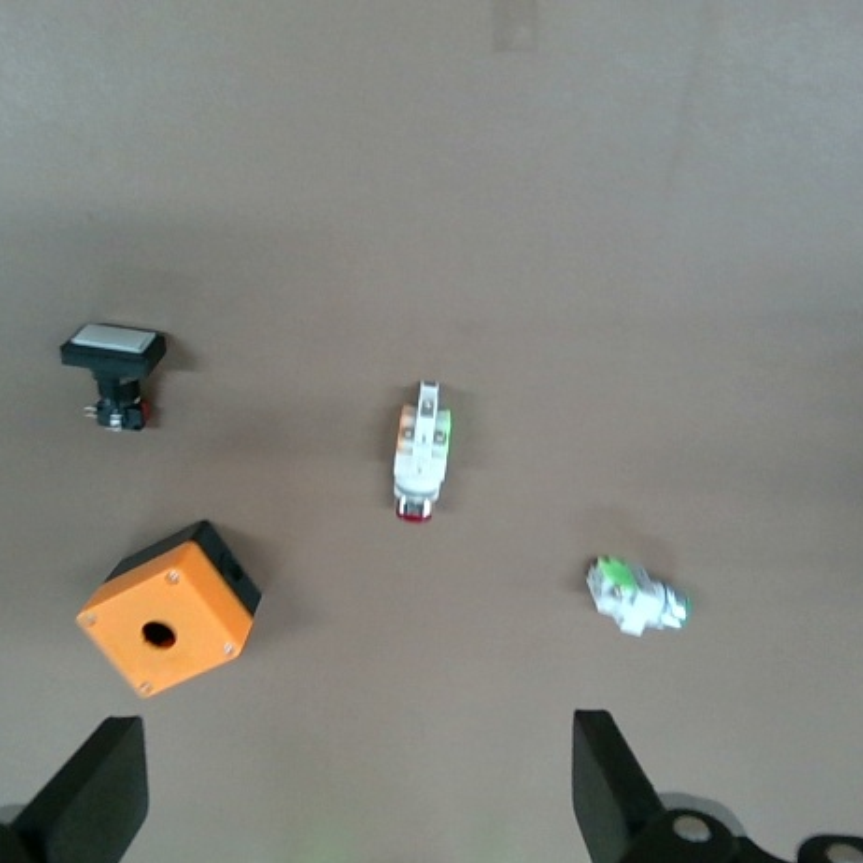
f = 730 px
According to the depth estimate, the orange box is 43.8 centimeters from the camera.
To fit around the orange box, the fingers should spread 9.5 centimeters.
